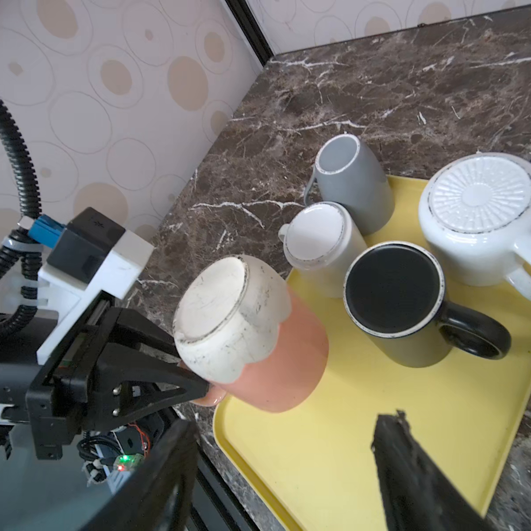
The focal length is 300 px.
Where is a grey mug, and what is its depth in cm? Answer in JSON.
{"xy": [349, 175], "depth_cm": 31.6}
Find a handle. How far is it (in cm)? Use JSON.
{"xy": [470, 330], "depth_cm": 21.3}
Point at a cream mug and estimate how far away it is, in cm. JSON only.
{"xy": [485, 202], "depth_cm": 23.8}
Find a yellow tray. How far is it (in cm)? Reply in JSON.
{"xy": [302, 456], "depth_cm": 31.0}
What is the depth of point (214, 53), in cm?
72.2
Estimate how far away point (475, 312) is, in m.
0.214
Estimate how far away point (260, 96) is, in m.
0.699
